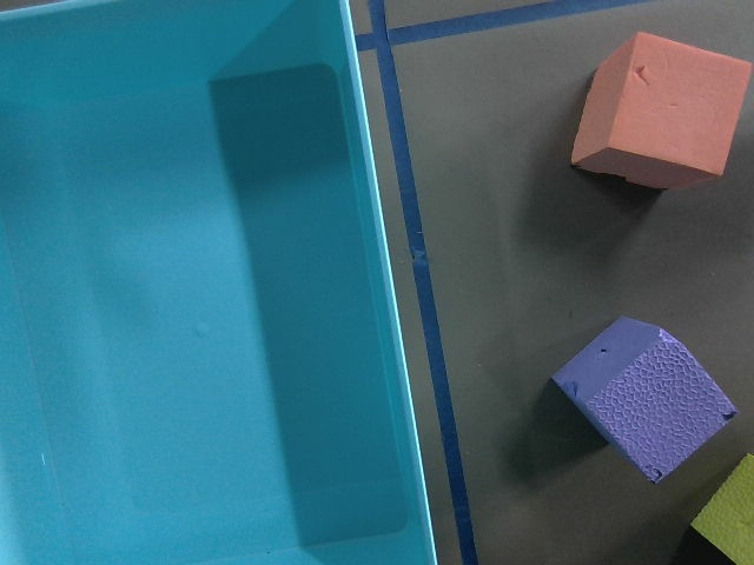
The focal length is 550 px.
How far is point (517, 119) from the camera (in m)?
0.34
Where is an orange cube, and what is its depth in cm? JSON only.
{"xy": [666, 99], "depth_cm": 28.2}
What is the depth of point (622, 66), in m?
0.29
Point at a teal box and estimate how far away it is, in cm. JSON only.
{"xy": [205, 399], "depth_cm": 34.8}
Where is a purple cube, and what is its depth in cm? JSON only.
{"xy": [634, 381], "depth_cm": 29.3}
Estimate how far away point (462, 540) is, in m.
0.36
